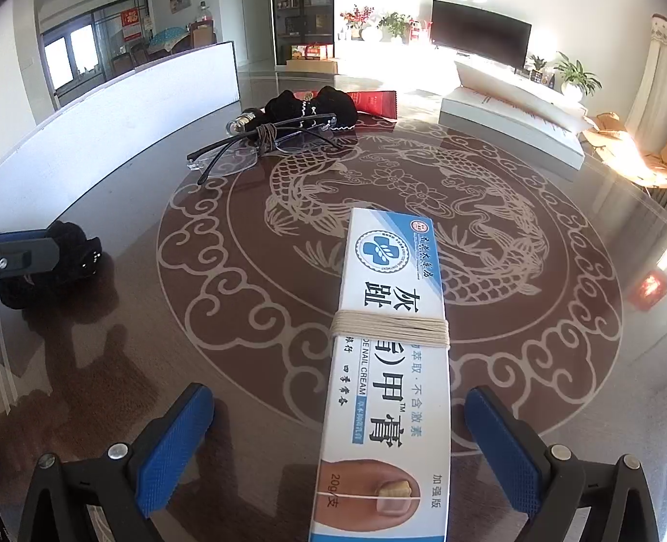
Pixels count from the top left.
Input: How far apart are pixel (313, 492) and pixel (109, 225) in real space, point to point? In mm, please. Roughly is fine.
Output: 240 millimetres
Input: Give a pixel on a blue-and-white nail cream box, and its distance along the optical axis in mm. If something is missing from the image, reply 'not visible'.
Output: (390, 357), 94 millimetres
